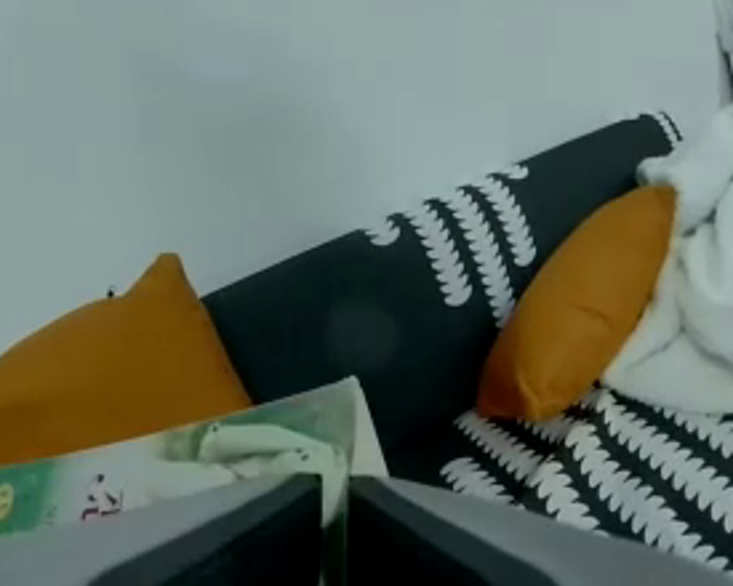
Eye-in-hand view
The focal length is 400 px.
pixel (582, 139) depth estimate (centimetres) ... 68.1
depth reading for pixel (281, 419) (centimetres) ... 13.7
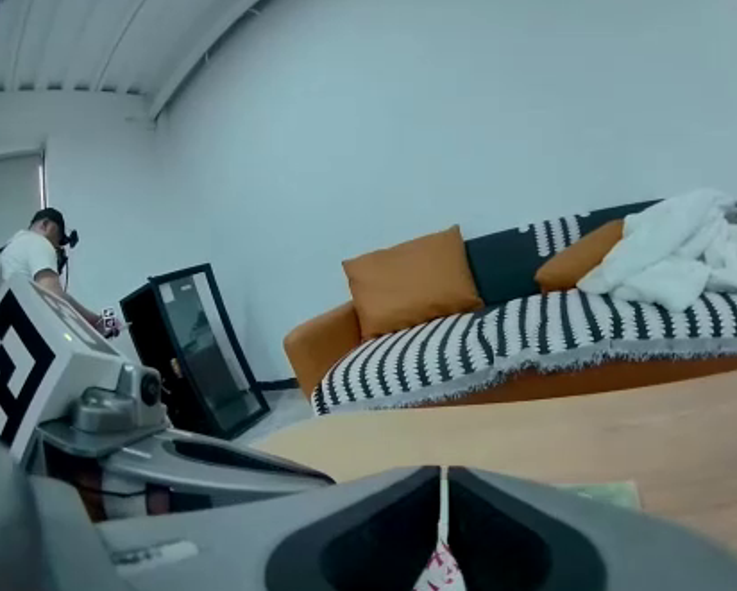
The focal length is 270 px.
pixel (335, 149) depth estimate (centimetres) ... 139.0
depth reading for pixel (321, 357) (centimetres) ... 94.8
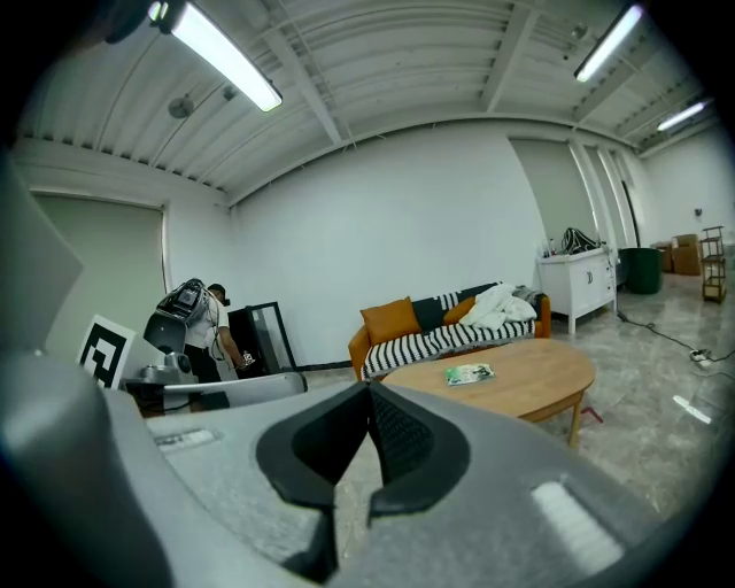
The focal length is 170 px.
pixel (513, 252) depth estimate (centimetres) ... 155.8
depth reading for pixel (236, 391) (centimetres) ... 9.0
